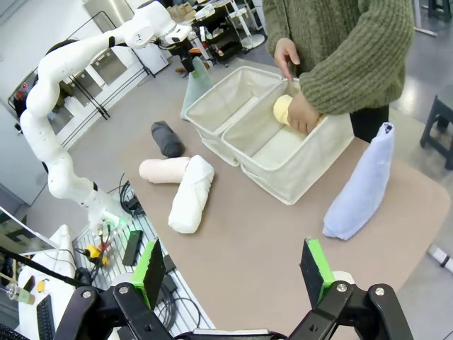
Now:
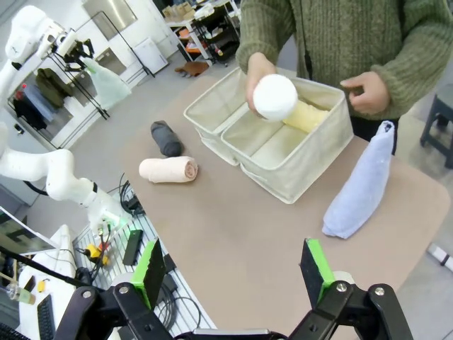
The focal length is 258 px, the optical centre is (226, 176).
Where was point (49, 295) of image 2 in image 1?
[49, 295]
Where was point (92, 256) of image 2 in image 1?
[92, 256]
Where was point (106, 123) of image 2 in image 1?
[106, 123]
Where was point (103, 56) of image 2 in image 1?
[104, 56]
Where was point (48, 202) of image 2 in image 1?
[48, 202]
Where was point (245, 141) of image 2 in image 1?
[246, 142]
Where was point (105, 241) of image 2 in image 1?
[104, 241]
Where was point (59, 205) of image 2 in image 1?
[58, 205]
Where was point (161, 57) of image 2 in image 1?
[161, 57]
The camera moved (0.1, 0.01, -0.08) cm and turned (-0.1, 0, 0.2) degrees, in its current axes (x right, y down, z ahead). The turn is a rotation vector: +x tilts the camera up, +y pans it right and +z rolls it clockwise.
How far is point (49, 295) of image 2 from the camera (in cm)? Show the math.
In image 1: (49, 295)
Lens distortion: too large to triangulate
Estimated depth ≈ 90.6 cm
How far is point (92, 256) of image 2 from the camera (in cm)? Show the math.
In image 1: (92, 256)
Lens distortion: too large to triangulate
Estimated depth ≈ 92.8 cm
